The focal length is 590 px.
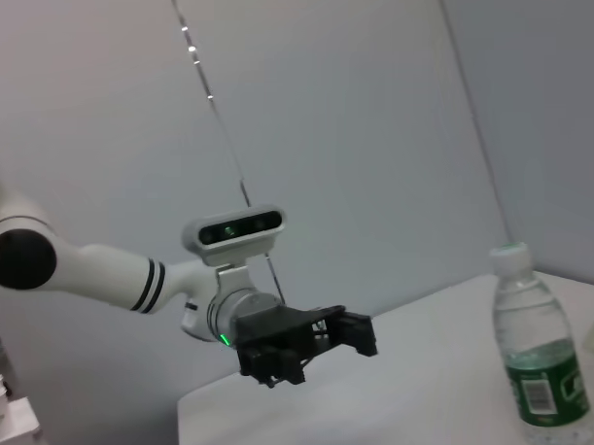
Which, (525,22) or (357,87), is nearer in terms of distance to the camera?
(525,22)

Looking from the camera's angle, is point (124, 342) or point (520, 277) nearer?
point (520, 277)

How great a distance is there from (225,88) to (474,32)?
386mm

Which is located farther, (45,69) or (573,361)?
(45,69)

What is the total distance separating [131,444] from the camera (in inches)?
34.70

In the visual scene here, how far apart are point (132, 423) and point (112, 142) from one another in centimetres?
41.5

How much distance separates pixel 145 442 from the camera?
0.887 metres

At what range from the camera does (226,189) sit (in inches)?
36.13

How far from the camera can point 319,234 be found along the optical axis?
37.84 inches

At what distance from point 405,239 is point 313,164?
0.673 feet

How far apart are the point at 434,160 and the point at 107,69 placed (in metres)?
0.531

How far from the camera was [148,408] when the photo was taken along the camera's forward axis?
2.910 ft

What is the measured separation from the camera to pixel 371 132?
96.0 centimetres

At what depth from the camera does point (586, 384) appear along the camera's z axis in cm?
58.7

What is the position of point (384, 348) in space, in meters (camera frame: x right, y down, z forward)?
(0.125, 0.180, 0.839)

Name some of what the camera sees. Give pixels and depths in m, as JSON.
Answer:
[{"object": "bottle", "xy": [539, 383], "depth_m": 0.481}]

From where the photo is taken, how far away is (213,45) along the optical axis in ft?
2.901

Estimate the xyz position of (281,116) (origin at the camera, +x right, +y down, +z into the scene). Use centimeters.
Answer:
(-2.4, -16.7, 92.4)
